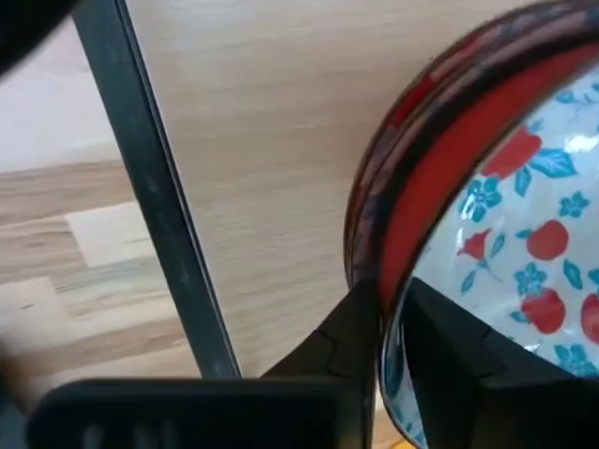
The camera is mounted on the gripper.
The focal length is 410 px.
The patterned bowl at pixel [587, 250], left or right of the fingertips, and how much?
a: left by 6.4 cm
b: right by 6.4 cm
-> b
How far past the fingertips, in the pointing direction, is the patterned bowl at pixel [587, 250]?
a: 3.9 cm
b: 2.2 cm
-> b
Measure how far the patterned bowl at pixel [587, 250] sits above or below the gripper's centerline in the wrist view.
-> up by 0.5 cm
